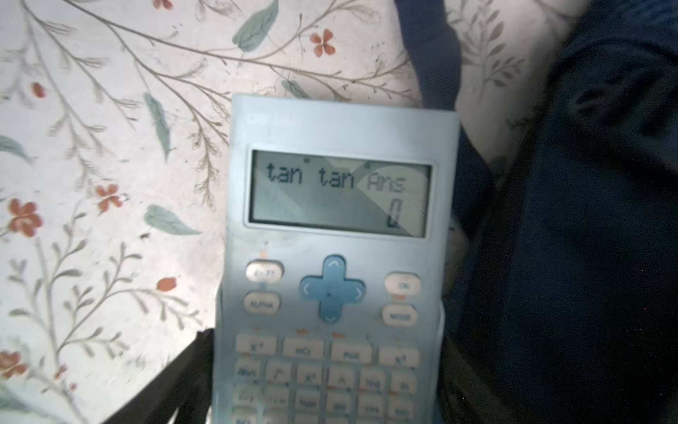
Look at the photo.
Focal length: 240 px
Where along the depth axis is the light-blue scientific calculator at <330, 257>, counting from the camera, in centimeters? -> ~7.8 cm
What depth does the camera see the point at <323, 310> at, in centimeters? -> ~7.8 cm
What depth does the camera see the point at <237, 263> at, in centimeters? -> ~7.8 cm
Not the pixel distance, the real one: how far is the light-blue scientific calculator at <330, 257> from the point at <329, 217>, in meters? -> ~0.012 m
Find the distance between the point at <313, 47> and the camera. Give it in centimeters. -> ~12.8 cm
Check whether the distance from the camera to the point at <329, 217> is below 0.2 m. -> yes
